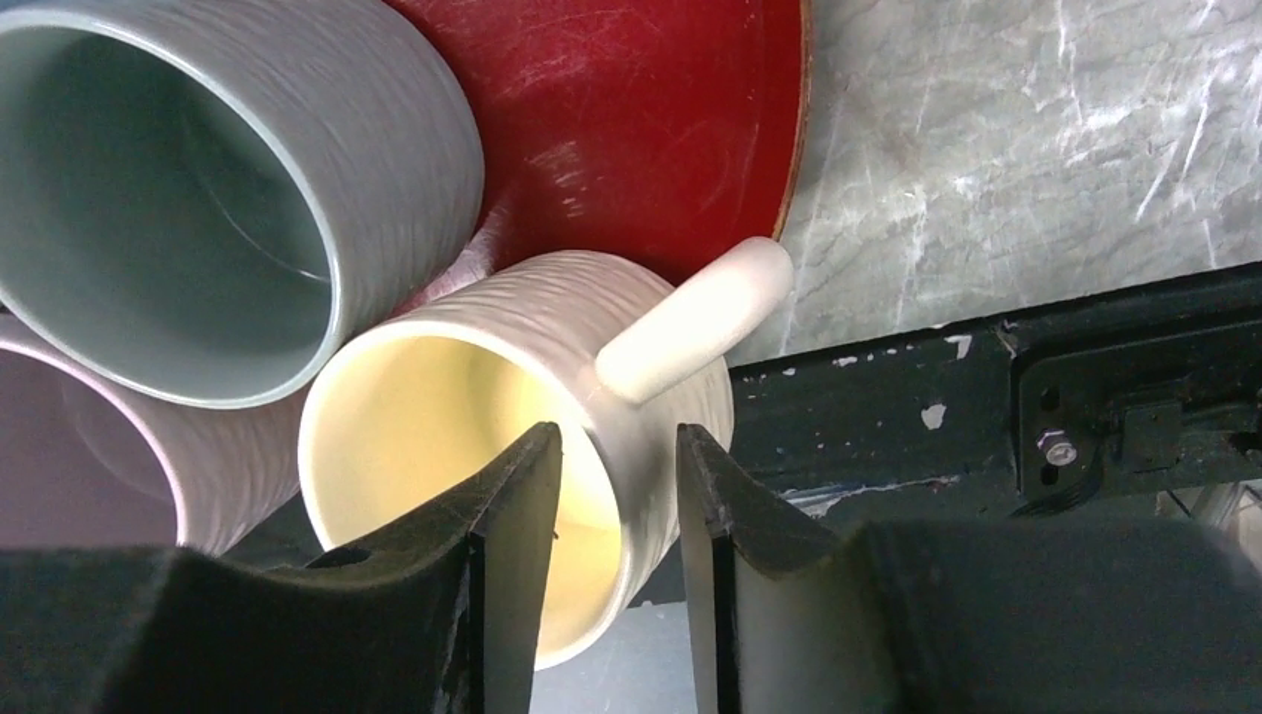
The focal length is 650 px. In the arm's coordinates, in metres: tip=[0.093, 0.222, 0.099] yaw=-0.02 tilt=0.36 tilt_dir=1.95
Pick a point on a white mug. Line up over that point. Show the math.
White mug: pixel (567, 342)
Where the gripper would land: (617, 435)
Error right in the image ≈ -0.011 m
Error up in the image ≈ 0.022 m
Image right, in the arm's axes = (cos(yaw), sin(yaw)) = (cos(-0.02), sin(-0.02)) = (1.000, -0.020)
Image up, in the arm's axes = (-sin(yaw), cos(yaw)) = (0.020, 1.000)
Move = error right · image right + error up · image up = -0.011 · (1.000, -0.020) + 0.022 · (0.020, 1.000) = (-0.011, 0.022) m
Target = tip + move = (0.093, 0.222) + (-0.011, 0.022) = (0.082, 0.244) m
Distance to move = √((-0.011)² + 0.022²) = 0.025 m
Lined up before moving (within 0.02 m)? 0.025 ≥ 0.02, so no
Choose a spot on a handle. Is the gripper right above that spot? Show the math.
Handle: pixel (707, 316)
Where the gripper would land: (617, 435)
Error right in the image ≈ 0.019 m
Error up in the image ≈ 0.032 m
Image right, in the arm's axes = (cos(yaw), sin(yaw)) = (cos(-0.02), sin(-0.02)) = (1.000, -0.020)
Image up, in the arm's axes = (-sin(yaw), cos(yaw)) = (0.020, 1.000)
Move = error right · image right + error up · image up = 0.019 · (1.000, -0.020) + 0.032 · (0.020, 1.000) = (0.020, 0.032) m
Target = tip + move = (0.093, 0.222) + (0.020, 0.032) = (0.113, 0.254) m
Distance to move = √(0.020² + 0.032²) = 0.038 m
Lined up (within 0.02 m)? 0.038 ≥ 0.02, so no
